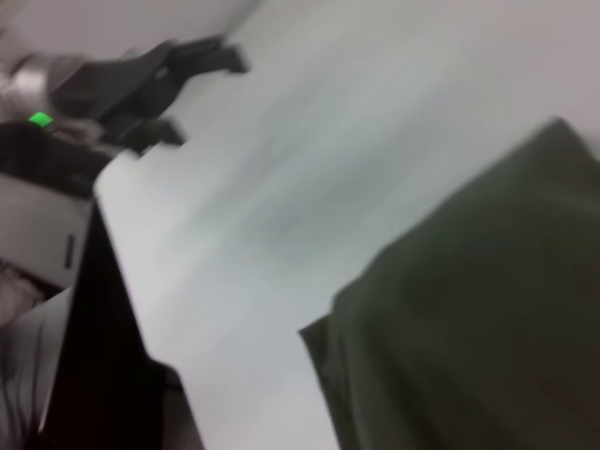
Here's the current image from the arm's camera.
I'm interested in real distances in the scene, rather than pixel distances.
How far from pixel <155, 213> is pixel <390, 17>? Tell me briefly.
13.7 inches or so.
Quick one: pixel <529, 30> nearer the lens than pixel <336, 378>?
No
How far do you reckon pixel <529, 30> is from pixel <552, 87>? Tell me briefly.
They're about 2.9 inches apart.
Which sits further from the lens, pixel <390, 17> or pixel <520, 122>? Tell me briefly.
That's pixel <390, 17>.
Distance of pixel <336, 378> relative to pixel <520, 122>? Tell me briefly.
9.1 inches
